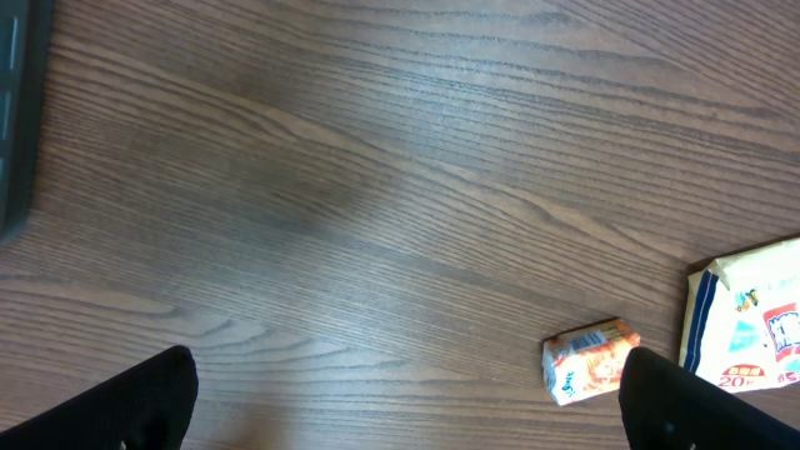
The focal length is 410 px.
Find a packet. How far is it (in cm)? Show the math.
Location: (584, 356)
Edges: (583, 328), (601, 393)
Apparent size = √((601 − 583)² + (393 − 328)²) = 67 px
Physical size ≈ 5.5 cm
Distance from the camera = focal length × physical size ÷ apparent size = 410 × 5.5 ÷ 67 = 33.7 cm
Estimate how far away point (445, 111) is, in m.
0.28
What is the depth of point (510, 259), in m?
0.32
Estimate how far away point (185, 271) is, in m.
0.29
